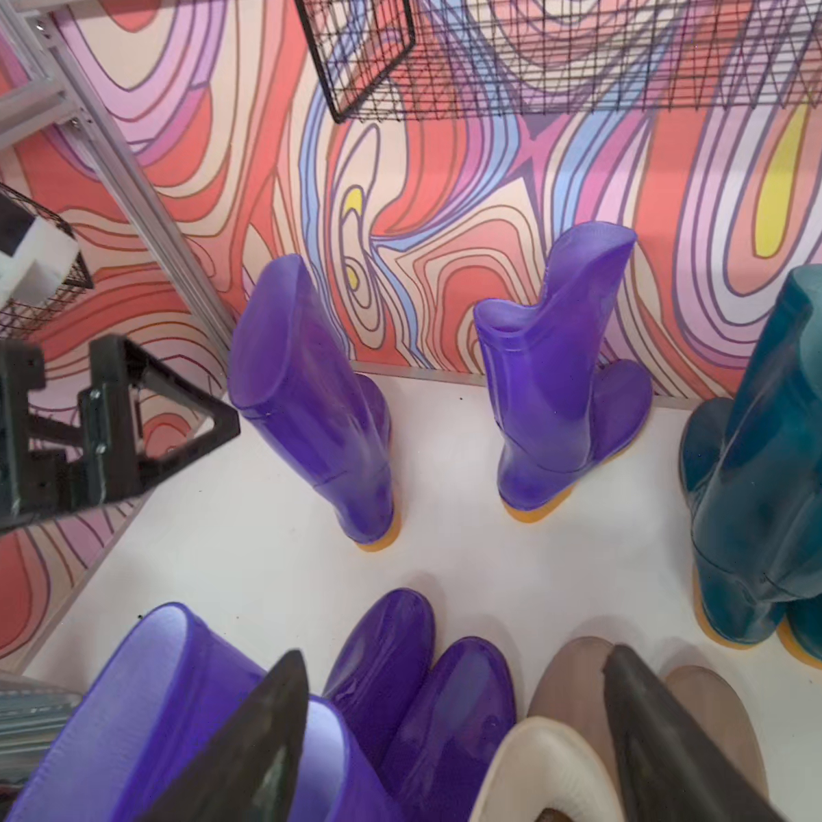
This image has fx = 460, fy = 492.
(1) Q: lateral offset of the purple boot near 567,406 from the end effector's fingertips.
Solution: right: 85 mm
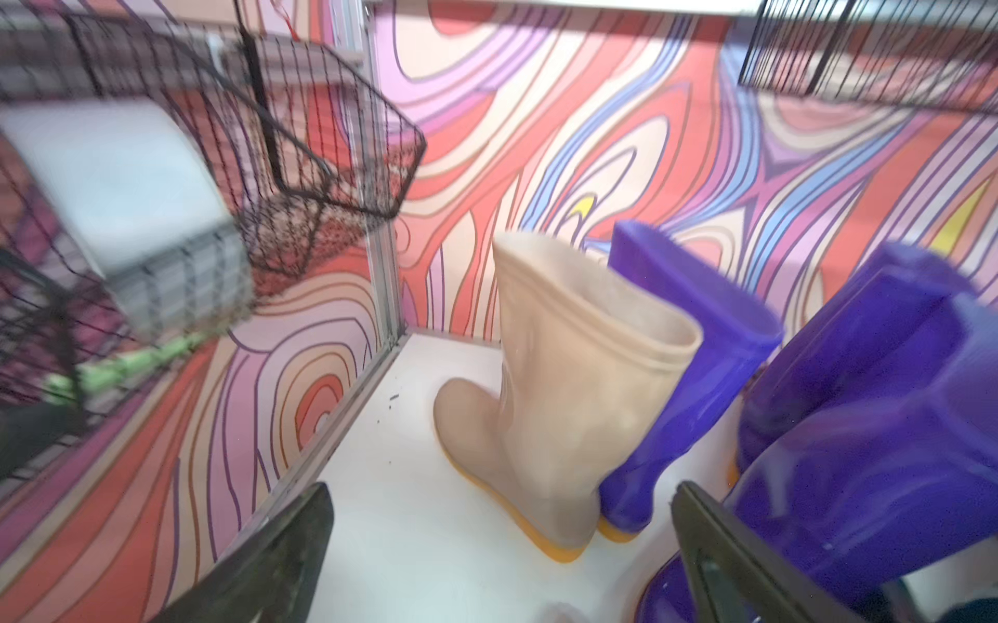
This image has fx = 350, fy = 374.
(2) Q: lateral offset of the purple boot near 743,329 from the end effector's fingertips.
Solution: right: 133 mm
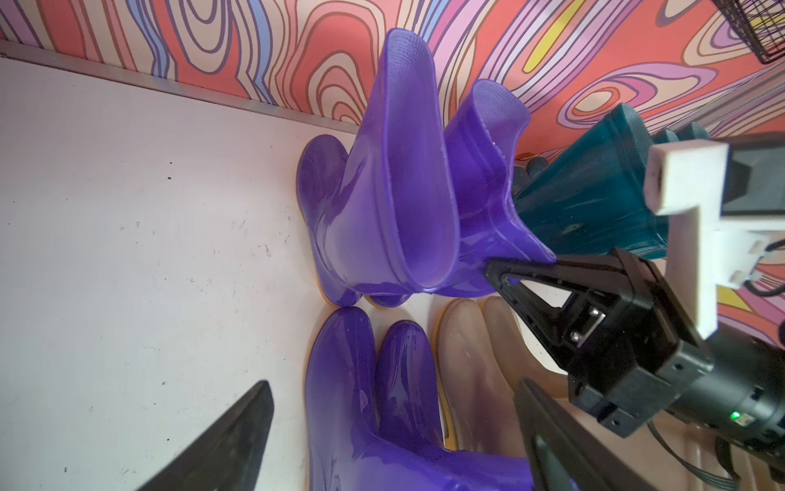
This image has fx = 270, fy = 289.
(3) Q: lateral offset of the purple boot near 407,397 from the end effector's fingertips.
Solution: right: 16 mm
